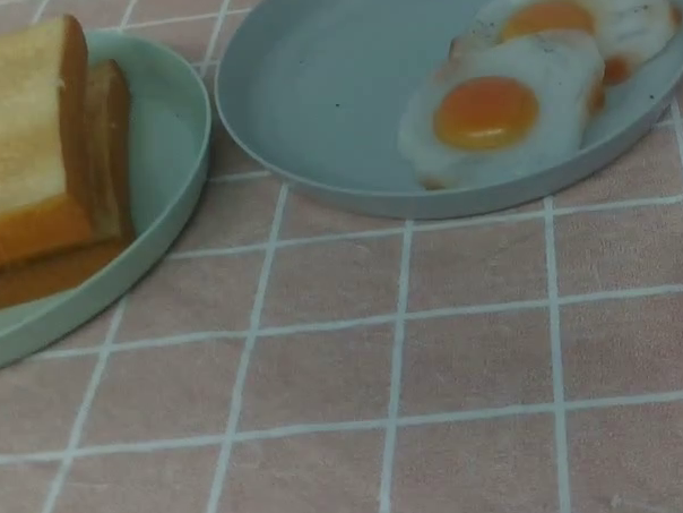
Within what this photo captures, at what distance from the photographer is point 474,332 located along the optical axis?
1.015 feet

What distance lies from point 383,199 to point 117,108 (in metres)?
0.136

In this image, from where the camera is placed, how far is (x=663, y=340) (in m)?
0.287

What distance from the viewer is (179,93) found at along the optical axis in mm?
426

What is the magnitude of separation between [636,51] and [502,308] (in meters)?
0.127

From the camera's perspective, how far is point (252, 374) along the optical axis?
0.322 metres

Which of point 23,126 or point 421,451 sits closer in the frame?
point 421,451

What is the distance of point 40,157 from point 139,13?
18.3 centimetres

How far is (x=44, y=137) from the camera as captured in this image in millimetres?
356

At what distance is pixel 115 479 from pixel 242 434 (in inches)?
1.47

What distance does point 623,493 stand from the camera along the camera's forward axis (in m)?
0.257

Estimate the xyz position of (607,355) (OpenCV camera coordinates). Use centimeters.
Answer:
(7.7, 2.9, 28.9)

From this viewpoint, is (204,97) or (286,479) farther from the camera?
(204,97)

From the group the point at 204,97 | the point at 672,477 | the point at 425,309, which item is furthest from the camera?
the point at 204,97

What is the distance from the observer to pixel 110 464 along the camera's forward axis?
312mm

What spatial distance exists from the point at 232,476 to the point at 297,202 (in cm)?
11.6

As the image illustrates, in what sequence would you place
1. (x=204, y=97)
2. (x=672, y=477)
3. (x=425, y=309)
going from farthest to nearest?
(x=204, y=97) → (x=425, y=309) → (x=672, y=477)

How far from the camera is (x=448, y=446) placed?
0.283 m

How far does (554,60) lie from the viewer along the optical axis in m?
0.369

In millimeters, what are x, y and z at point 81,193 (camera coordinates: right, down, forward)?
(-81, -20, 342)

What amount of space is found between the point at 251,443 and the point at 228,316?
0.054 metres

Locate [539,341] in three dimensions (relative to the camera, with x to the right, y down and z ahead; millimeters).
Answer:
(59, 25, 300)

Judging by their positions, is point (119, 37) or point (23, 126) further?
point (119, 37)
